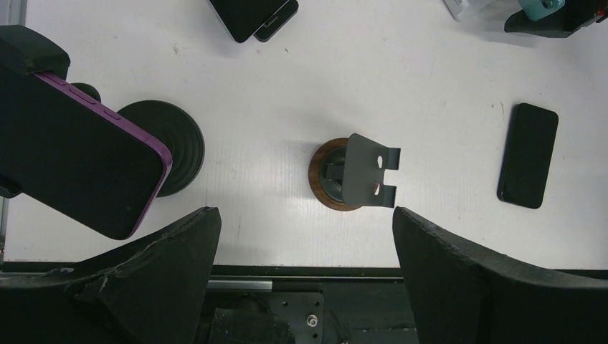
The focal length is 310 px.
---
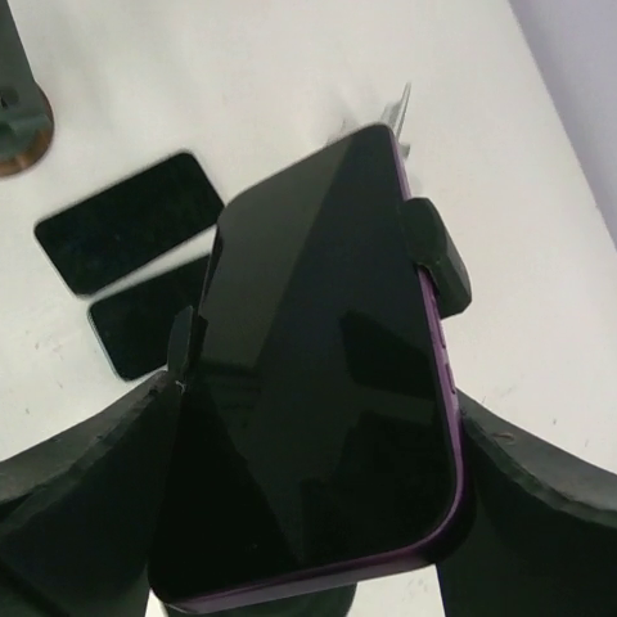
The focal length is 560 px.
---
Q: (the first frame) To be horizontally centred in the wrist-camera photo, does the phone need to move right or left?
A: left
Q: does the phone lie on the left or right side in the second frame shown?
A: left
